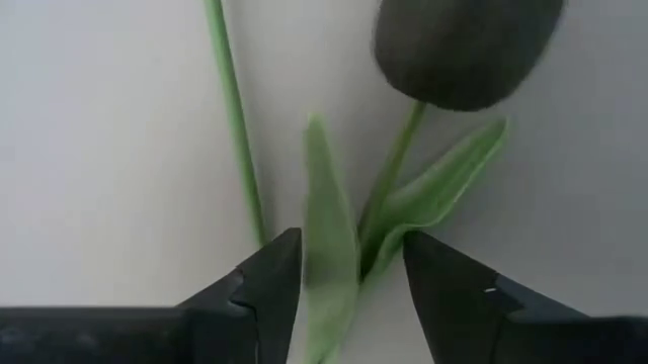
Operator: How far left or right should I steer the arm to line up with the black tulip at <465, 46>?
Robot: Right 1.0 inches
